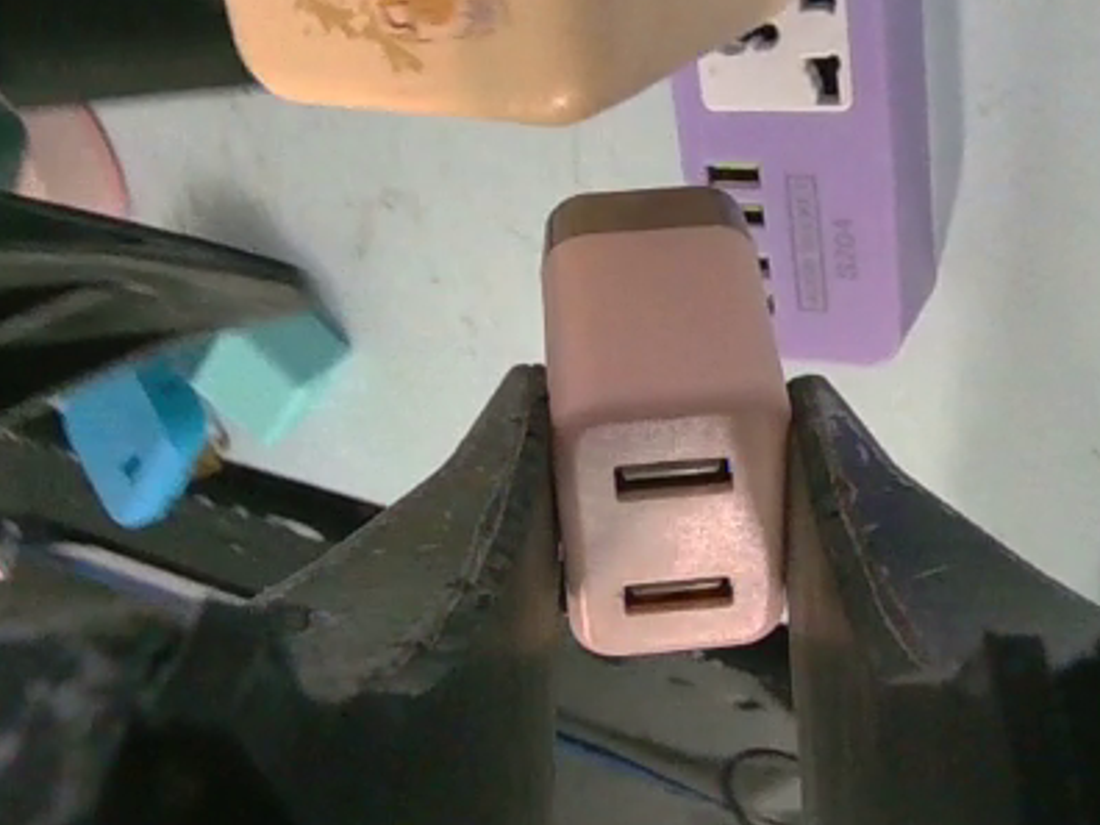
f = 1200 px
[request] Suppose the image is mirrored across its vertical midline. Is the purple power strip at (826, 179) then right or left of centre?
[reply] left
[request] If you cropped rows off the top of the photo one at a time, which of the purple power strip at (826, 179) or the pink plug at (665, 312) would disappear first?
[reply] the purple power strip
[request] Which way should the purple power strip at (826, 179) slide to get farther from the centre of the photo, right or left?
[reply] right
